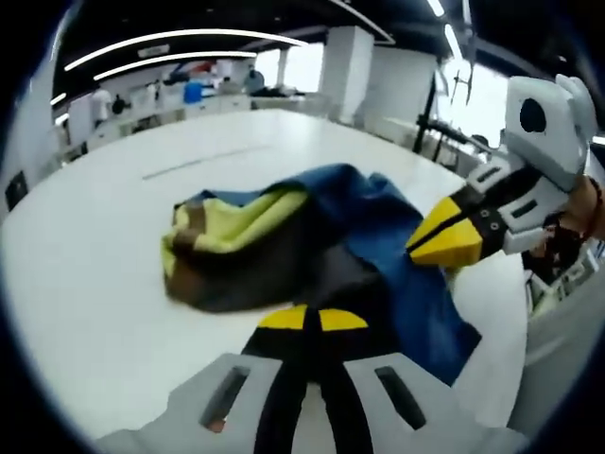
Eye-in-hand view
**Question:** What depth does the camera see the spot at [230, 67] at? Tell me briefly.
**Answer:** 433 cm, roughly.

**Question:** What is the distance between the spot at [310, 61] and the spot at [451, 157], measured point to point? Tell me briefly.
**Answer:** About 442 cm.

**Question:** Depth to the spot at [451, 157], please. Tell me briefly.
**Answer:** I'd estimate 173 cm.

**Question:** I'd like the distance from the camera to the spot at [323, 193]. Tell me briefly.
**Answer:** 15 cm.

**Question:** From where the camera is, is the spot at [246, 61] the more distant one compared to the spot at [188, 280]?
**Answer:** yes

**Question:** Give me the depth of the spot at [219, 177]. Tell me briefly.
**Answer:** 28 cm or so.

